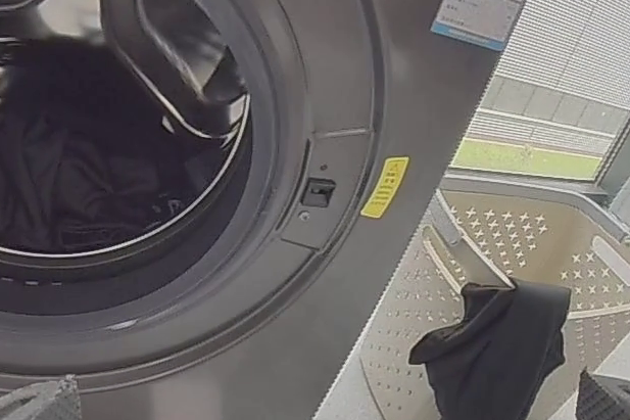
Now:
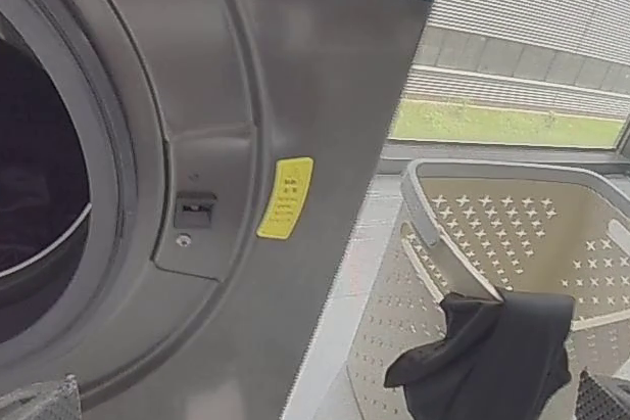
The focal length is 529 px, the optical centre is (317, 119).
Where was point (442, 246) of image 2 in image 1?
[463, 245]
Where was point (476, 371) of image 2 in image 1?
[488, 349]
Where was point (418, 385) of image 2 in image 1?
[439, 361]
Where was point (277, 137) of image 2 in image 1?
[386, 142]
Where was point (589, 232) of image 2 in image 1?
[576, 246]
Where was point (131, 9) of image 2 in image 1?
[309, 43]
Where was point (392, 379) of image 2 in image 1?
[416, 357]
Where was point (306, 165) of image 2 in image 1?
[404, 162]
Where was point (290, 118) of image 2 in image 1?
[399, 127]
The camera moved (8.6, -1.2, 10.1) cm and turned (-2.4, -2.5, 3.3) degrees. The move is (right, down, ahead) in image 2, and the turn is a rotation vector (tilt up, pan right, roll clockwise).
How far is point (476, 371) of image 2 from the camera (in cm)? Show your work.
Same point in image 1: (488, 349)
Lens distortion: too large to triangulate
Estimated depth ≈ 44.6 cm
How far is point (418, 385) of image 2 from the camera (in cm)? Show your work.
Same point in image 1: (439, 361)
Lens distortion: too large to triangulate
Estimated depth ≈ 48.7 cm
